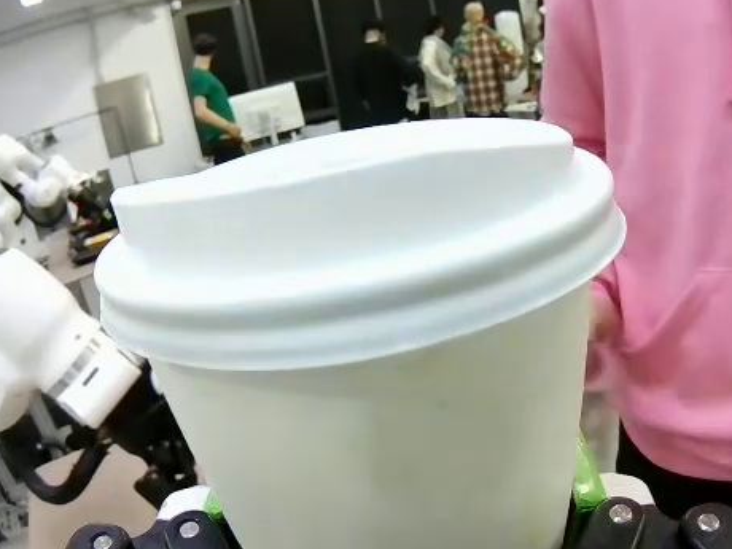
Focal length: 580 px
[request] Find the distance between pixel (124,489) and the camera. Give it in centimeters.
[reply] Somewhere near 74.5 centimeters.
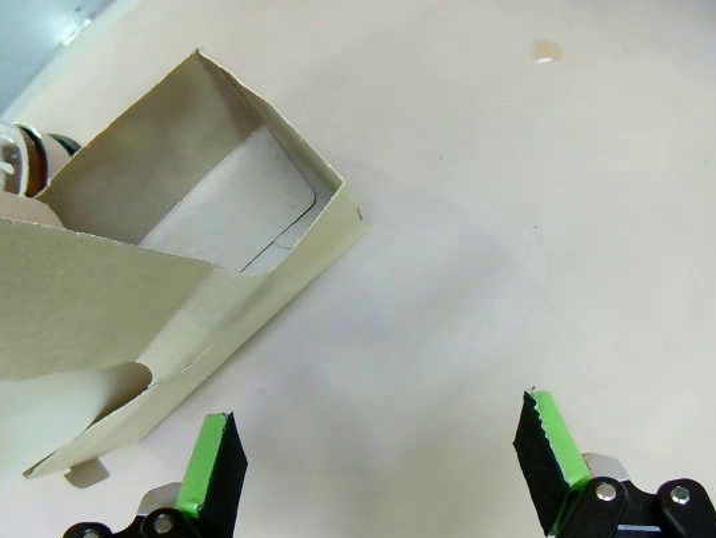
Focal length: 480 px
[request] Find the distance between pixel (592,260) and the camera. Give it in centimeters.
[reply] Somewhere near 22.5 centimeters.
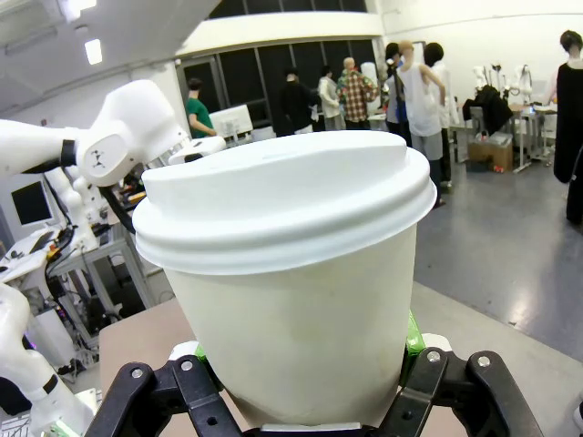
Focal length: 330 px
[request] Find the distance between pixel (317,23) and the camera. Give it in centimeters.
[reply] Somewhere near 605.1 centimeters.
